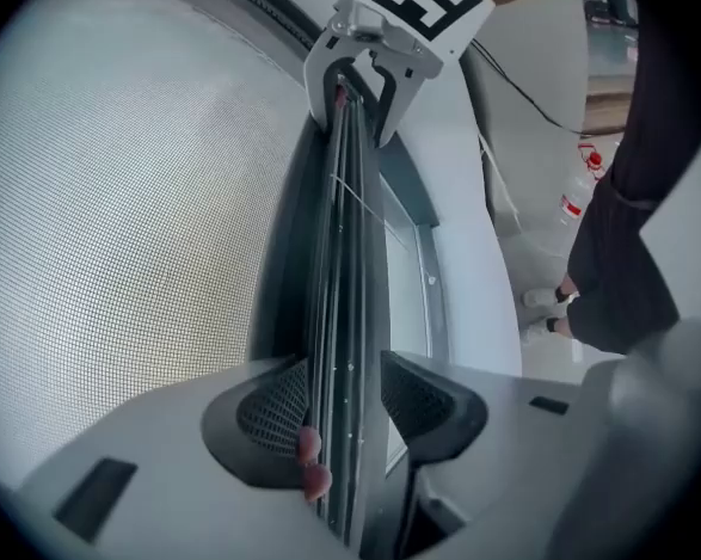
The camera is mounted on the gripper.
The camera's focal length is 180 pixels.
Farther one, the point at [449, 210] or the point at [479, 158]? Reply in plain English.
When the point at [449, 210] and the point at [479, 158] are compared by camera distance, the farther is the point at [449, 210].
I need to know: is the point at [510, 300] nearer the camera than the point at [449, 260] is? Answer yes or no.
Yes
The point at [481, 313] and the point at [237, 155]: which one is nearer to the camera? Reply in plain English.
Looking at the point at [481, 313] and the point at [237, 155], what sits nearer the lens is the point at [237, 155].
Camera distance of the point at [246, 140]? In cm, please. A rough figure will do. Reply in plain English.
The camera sees the point at [246, 140] at a depth of 17 centimeters.
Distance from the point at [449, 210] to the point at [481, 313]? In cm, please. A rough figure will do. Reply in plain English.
The segment joining the point at [481, 313] and the point at [449, 210] has a length of 50 centimeters.
